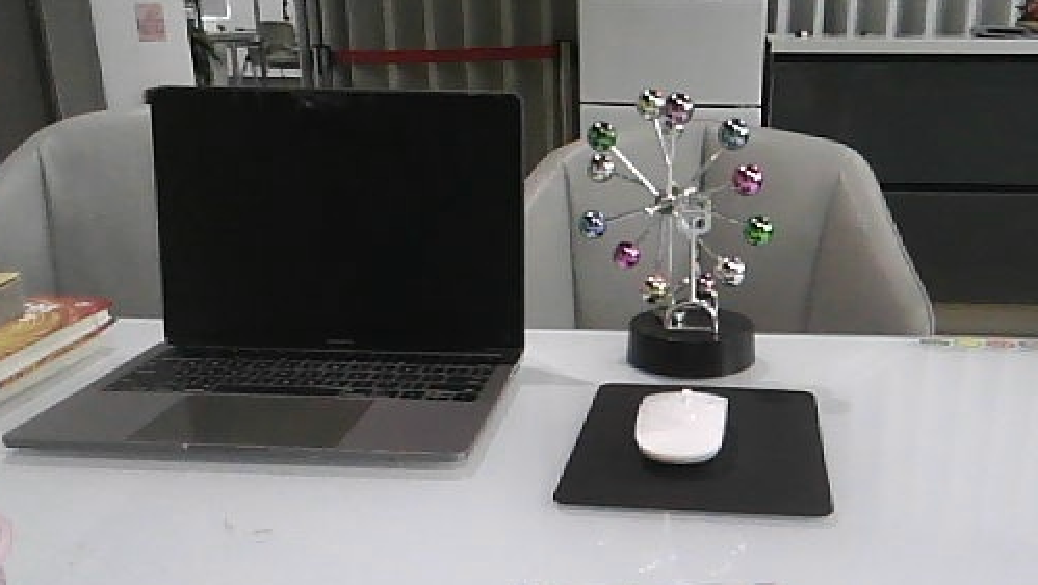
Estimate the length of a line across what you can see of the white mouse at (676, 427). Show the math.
Physical size ≈ 5.6 cm
Opposite edges: (635, 427), (724, 427)
Apparent size = 724 − 635 = 89 px
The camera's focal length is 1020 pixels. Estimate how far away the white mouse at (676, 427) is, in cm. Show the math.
Distance from the camera = focal length × physical size ÷ apparent size = 1020 × 5.6 ÷ 89 = 64.2 cm
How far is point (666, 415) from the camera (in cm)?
65.8
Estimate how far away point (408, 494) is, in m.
0.61
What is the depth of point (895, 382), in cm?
78.8
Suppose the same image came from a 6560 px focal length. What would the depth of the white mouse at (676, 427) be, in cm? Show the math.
Distance from the camera = focal length × physical size ÷ apparent size = 6560 × 5.6 ÷ 89 = 412.8 cm
